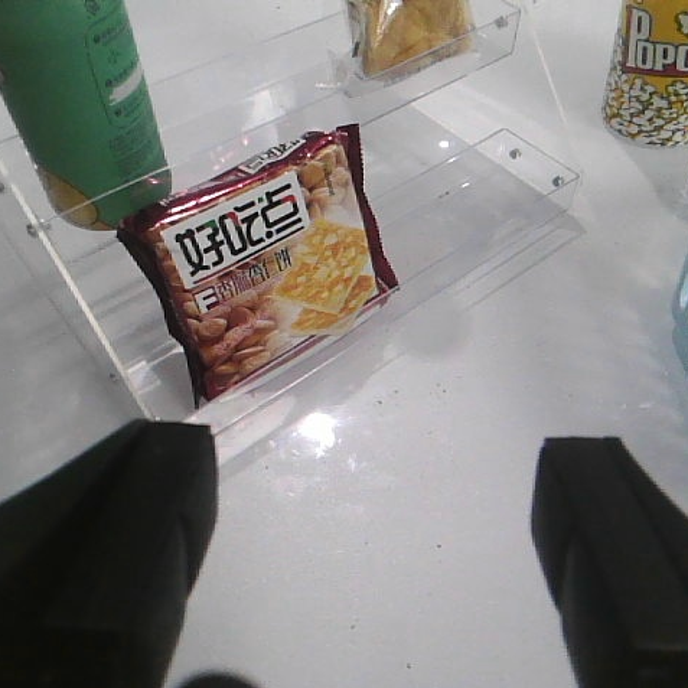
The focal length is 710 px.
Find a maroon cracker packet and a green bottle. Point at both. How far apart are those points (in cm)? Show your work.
Maroon cracker packet: pixel (263, 260), depth ~ 38.4 cm
Green bottle: pixel (64, 64), depth ~ 30.9 cm
Offset across the image ~ 10.7 cm
Depth offset = 38.4 - 30.9 = 7.5 cm
Total distance = sqrt(offset across the image**2 + depth offset**2) = sqrt(10.7**2 + 7.5**2) = 13.1 cm
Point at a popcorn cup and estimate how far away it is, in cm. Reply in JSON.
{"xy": [667, 39], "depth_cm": 52.1}
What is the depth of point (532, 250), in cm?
51.7
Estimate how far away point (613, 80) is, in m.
0.584
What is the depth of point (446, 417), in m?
0.423
